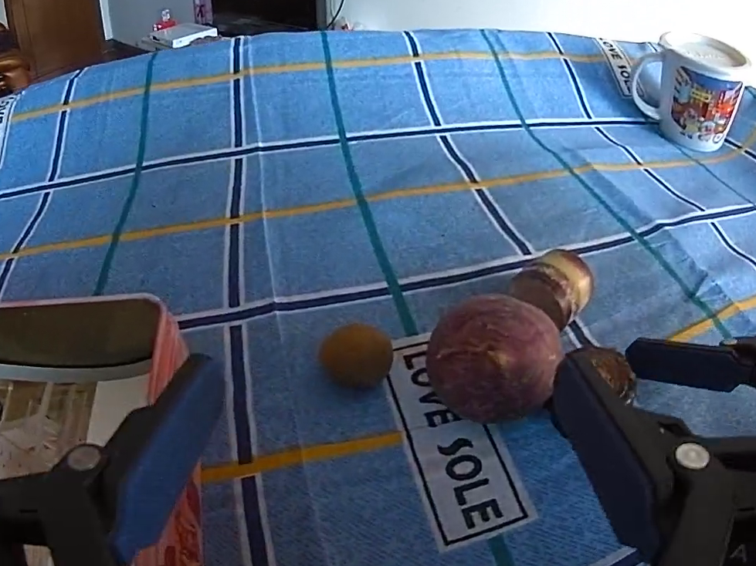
Q: Suppose the printed mug gets packed so it sits right over the round purple fruit at (493, 358). In the photo, does the printed mug move right or left?
A: Left
Q: Moving your eyes downward from the top of the picture, which do you hit first: the small yellow fruit at (355, 355) or the printed mug?
A: The printed mug
Q: From the camera's view, a person staring at the round purple fruit at (493, 358) hears 'look at the printed mug'. Which way do they turn, left or right?
A: Right
Q: If a fog effect that thickens with distance were added to this image, which of the printed mug or the round purple fruit at (493, 358) would look more washed out?
A: The printed mug
